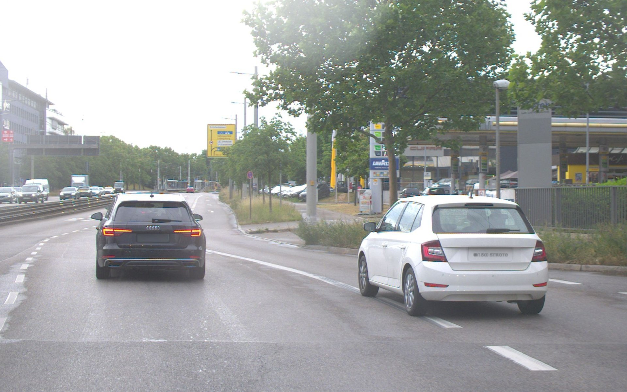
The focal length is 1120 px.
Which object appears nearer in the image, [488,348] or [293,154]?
[488,348]

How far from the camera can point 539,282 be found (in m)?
12.5

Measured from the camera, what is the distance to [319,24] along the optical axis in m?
29.5

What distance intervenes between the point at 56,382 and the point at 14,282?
29.5ft

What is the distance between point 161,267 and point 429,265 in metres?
5.62

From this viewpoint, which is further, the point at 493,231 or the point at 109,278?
the point at 109,278

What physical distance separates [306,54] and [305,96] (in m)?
2.20

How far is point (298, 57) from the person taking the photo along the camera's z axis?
30.4m

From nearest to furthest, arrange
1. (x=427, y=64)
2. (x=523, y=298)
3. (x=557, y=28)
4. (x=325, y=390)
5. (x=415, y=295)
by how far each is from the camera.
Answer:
(x=325, y=390) → (x=523, y=298) → (x=415, y=295) → (x=557, y=28) → (x=427, y=64)

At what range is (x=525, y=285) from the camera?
12.5 m

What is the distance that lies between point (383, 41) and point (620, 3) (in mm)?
8020

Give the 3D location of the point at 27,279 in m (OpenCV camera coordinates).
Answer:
(-4.62, 1.41, 18.22)

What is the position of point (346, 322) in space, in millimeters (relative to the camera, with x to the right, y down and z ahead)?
(407, 1491, 12858)

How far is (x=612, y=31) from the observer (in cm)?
2239

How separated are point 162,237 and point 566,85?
8785mm

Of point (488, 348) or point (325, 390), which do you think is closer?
point (325, 390)

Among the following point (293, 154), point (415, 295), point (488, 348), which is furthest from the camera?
point (293, 154)

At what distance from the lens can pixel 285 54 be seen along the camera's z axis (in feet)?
107

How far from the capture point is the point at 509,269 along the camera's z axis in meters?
12.5

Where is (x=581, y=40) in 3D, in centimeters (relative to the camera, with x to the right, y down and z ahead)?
(538, -300, 2228)

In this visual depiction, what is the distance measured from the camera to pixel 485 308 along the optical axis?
41.1 ft

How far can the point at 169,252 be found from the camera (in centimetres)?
1719

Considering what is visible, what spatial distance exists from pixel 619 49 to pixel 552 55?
4.25 feet
